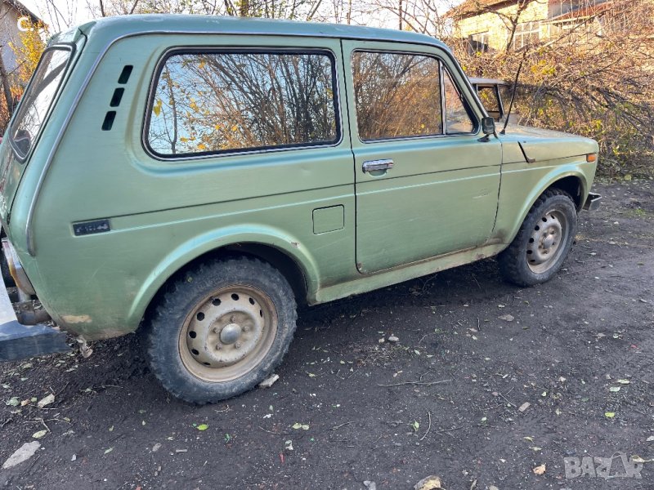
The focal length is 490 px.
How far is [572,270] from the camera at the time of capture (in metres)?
4.69

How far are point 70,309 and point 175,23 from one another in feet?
4.89

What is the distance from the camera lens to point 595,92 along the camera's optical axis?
8.35m

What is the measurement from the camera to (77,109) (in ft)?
7.35

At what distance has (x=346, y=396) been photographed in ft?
9.55

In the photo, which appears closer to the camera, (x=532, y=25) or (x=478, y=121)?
(x=478, y=121)

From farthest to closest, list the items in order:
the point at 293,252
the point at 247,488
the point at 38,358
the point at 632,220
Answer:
the point at 632,220 > the point at 38,358 > the point at 293,252 > the point at 247,488

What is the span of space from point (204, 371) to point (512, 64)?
27.2ft

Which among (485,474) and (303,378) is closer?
(485,474)

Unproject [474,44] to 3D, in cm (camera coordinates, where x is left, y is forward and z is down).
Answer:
(-305, 1021, -415)

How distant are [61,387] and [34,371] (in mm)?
336

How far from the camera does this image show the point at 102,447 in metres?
2.54

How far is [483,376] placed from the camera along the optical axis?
308 cm

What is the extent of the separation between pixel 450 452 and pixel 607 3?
9504 millimetres

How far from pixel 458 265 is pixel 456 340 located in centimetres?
60

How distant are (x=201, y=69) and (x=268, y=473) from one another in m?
2.05

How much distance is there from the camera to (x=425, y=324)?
3.73 m

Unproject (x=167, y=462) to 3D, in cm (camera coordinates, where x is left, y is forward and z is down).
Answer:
(79, 244, 108)

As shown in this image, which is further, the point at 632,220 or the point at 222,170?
the point at 632,220

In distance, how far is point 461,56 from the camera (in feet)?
30.6

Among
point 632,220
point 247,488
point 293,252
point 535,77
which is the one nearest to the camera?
point 247,488

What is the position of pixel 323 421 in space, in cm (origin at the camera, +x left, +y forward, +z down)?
(2, 271, 97)

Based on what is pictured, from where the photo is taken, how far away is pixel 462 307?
400 cm
